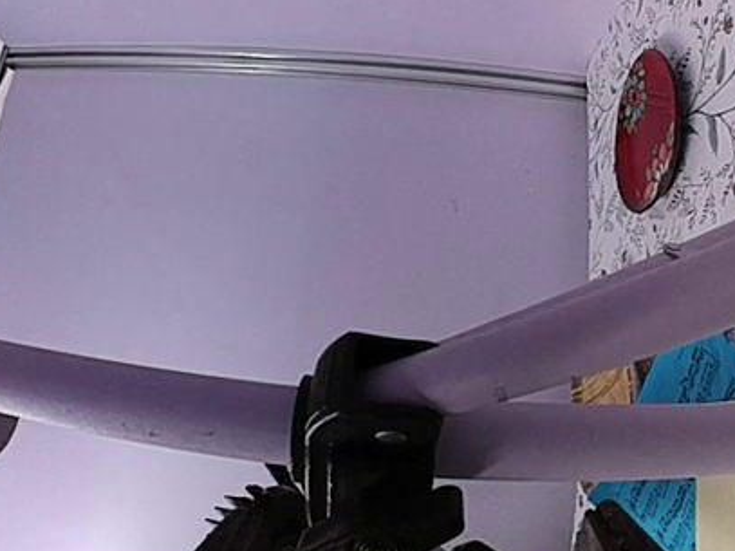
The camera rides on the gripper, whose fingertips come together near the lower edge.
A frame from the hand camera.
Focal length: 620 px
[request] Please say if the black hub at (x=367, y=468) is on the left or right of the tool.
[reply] To grasp the black hub at (x=367, y=468), the jaws have to slide left.
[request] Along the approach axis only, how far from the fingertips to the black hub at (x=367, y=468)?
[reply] Depth-wise, along the approach, the black hub at (x=367, y=468) lies in front of the fingers by 18 millimeters.
